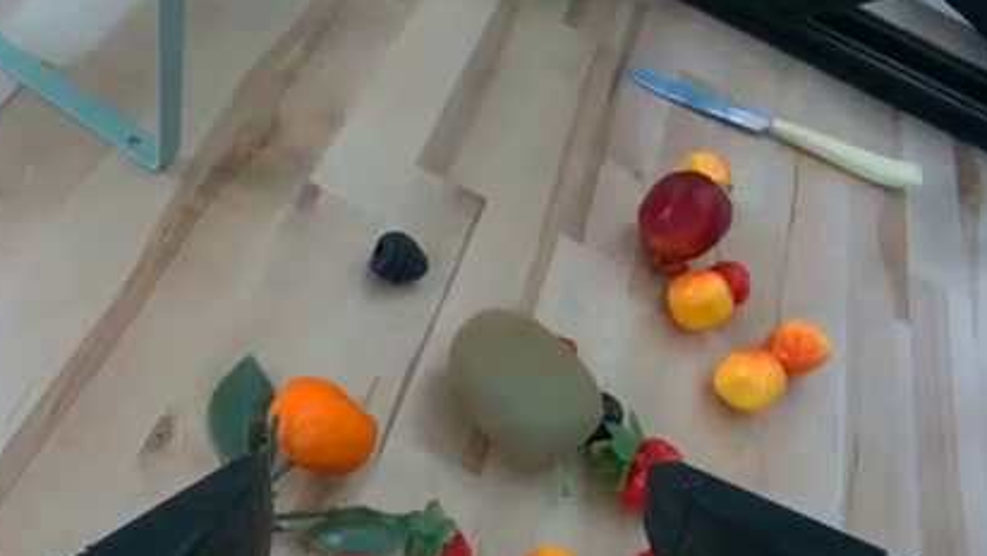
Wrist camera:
[request] Does the orange fruit at pixel [324, 420] surpass 60 millimetres in width? True or false?
[reply] False
[request] Next, the distance between the green fruit at pixel [521, 382] and the orange fruit at pixel [324, 420].
[reply] I'd say 85 millimetres.
[request] From where this photo was taken, how far away is the green fruit at pixel [521, 382]?
[reply] I'd estimate 320 millimetres.
[request] how wide is the green fruit at pixel [521, 382], more than 30 millimetres? True or false?
[reply] True
